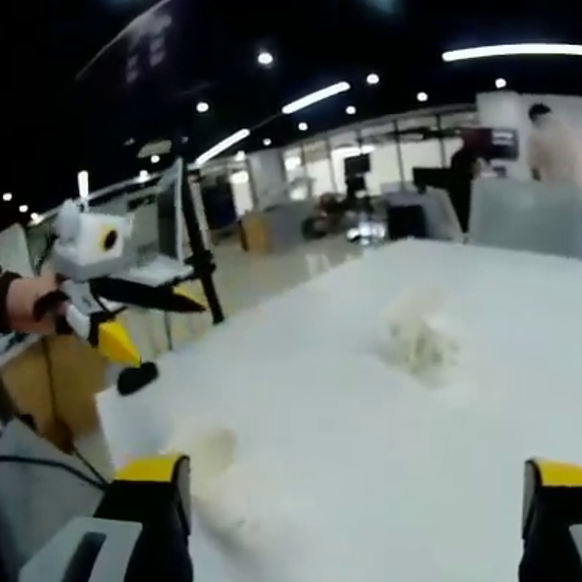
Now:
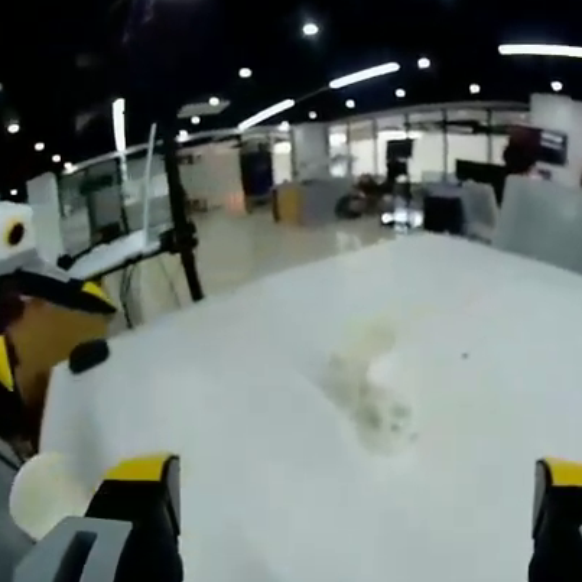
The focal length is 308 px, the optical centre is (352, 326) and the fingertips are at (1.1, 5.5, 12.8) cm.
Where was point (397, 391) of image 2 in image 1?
[450, 334]
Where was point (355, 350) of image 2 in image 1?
[410, 314]
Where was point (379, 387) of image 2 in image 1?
[438, 332]
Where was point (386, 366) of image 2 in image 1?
[438, 320]
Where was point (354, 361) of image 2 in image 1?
[411, 323]
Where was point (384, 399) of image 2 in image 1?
[443, 338]
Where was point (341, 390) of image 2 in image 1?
[397, 353]
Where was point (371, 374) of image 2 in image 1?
[430, 325]
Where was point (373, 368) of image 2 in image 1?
[430, 322]
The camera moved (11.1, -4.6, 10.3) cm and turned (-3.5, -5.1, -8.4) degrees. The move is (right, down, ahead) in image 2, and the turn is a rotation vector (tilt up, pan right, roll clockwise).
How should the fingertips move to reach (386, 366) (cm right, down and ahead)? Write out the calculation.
Match in image 1: (438, 320)
Lens distortion: small
With the camera's turn undone = (438, 320) rotated by (3.5, 5.1, 8.4) degrees = (470, 316)
Parallax in x = 470 − 386 = 84 px
Pixels from centre = 470 − 352 = 118 px
Depth = (focal length × move right − pixels from centre × move ahead) ÷ parallax = (308 × 11.1 − 118 × 10.3) ÷ 84 = (3418.8 − 1215.4) ÷ 84 = 2203.4 ÷ 84 = 26.2 cm
Right of the camera = (x − centre x) × depth ÷ focal length = (386 − 352) × 26.2 ÷ 308 = 2.9 cm
Down from the camera = (y − centre y) × depth ÷ focal length = (366 − 326) × 26.2 ÷ 308 = 3.4 cm
Offset = (right, down, depth) − fingertips = (2.9, 3.4, 26.2) − (1.1, 5.5, 12.8) = (1.8, -2.1, 13.4) cm
Would the fingertips close on that exact spot? no
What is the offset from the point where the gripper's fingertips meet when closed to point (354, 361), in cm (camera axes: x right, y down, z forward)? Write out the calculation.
Match in image 1: (411, 323)
Lens distortion: small
With the camera's turn undone = (411, 323) rotated by (3.5, 5.1, 8.4) degrees = (441, 315)
Parallax in x = 441 − 354 = 87 px
Pixels from centre = 441 − 352 = 89 px
Depth = (focal length × move right − pixels from centre × move ahead) ÷ parallax = (308 × 11.1 − 89 × 10.3) ÷ 87 = (3418.8 − 916.7) ÷ 87 = 2502.1 ÷ 87 = 28.8 cm
Right of the camera = (x − centre x) × depth ÷ focal length = (354 − 352) × 28.8 ÷ 308 = 0.2 cm
Down from the camera = (y − centre y) × depth ÷ focal length = (361 − 326) × 28.8 ÷ 308 = 3.3 cm
Offset = (right, down, depth) − fingertips = (0.2, 3.3, 28.8) − (1.1, 5.5, 12.8) = (-0.9, -2.2, 16.0) cm
Would the fingertips close on that exact spot? no
